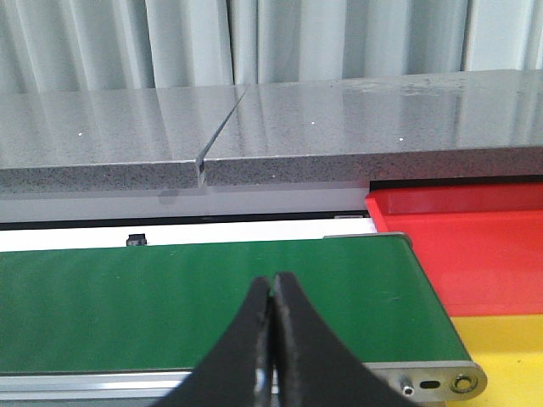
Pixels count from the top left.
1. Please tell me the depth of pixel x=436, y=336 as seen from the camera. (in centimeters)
26.8 centimeters.
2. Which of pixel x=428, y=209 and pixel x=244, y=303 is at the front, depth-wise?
Pixel x=244, y=303.
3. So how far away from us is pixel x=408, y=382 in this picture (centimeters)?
24.8 centimeters.
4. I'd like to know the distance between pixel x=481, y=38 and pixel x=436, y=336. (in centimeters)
98.6 centimeters.
